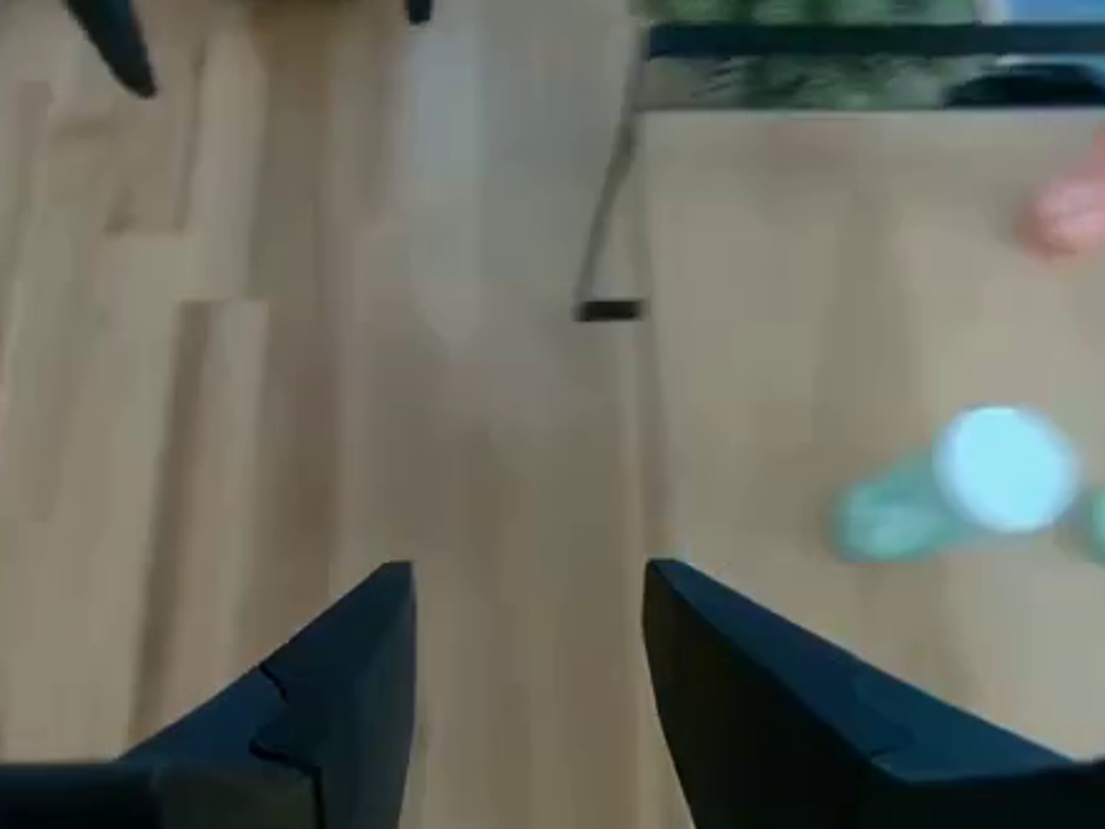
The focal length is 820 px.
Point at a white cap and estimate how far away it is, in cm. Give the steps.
Position in the image: (1005, 455)
Edges: (935, 469), (1078, 469)
Size in the image = 1078 - 935 = 143 px
Physical size ~ 2.9 cm
Distance = focal length * physical size / size in the image = 820 * 2.9 / 143 = 16.6 cm
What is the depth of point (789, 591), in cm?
22.2
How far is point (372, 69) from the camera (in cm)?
45.3
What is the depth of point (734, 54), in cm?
23.9
